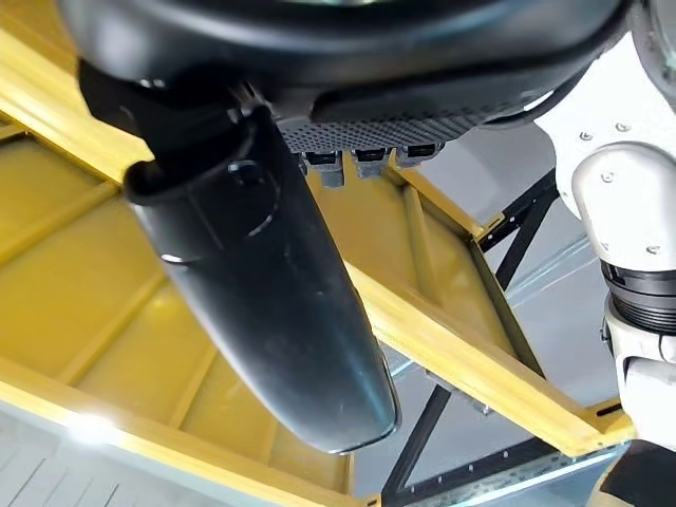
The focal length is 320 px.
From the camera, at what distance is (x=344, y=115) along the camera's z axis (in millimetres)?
57

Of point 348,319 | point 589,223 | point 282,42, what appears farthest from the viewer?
point 589,223

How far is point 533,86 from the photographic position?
0.171 feet

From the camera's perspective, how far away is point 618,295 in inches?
8.98

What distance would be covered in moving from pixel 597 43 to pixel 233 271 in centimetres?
6.5

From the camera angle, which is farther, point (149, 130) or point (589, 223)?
point (589, 223)

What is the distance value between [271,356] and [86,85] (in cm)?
5.2

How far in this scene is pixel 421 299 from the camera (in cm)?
27.3

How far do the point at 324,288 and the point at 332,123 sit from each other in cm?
3.1

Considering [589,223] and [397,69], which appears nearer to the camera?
[397,69]

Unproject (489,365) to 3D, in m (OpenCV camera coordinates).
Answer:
(0.136, 0.094, 0.288)

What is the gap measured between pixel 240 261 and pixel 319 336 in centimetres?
2.1

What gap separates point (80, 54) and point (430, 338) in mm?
273

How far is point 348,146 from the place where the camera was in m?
0.074

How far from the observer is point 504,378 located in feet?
0.971

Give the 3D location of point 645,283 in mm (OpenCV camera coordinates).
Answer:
(199, 15, 206)

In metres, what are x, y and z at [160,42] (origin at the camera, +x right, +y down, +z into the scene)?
(-0.023, -0.028, 0.042)

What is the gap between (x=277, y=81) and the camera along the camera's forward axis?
0.049 metres

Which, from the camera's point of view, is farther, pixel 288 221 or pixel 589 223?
pixel 589 223

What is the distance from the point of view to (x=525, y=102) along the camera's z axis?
0.058 metres

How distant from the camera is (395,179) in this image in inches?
26.55

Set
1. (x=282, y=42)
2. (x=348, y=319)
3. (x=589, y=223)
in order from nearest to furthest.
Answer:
1. (x=282, y=42)
2. (x=348, y=319)
3. (x=589, y=223)
